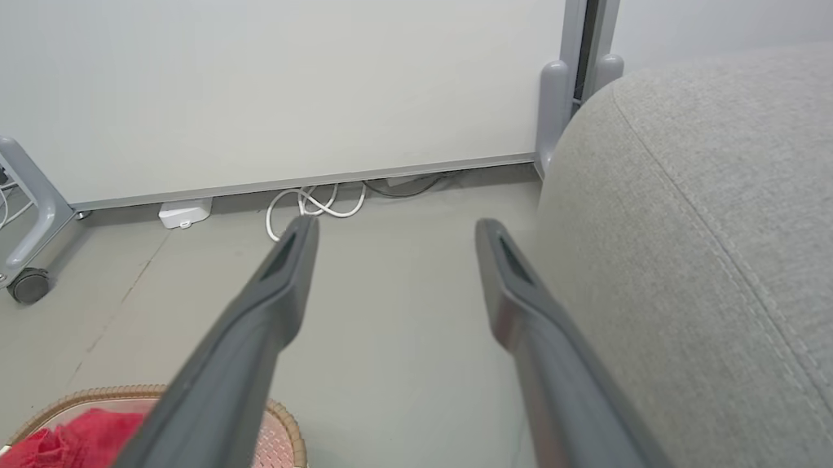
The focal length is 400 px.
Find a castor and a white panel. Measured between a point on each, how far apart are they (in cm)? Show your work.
Castor: pixel (30, 285), depth ≈ 69.2 cm
White panel: pixel (288, 40), depth ≈ 57.7 cm
Gap in the image plane ≈ 63.4 cm
Depth gap = 69.2 - 57.7 = 11.5 cm
Straight-line distance = √(gap in the image plane² + depth gap²) = √(63.4² + 11.5²) = 64.4 cm
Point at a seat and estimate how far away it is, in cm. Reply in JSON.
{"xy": [763, 244], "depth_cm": 17.6}
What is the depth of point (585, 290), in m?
0.290
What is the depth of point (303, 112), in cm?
65.5
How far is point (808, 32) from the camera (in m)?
0.551
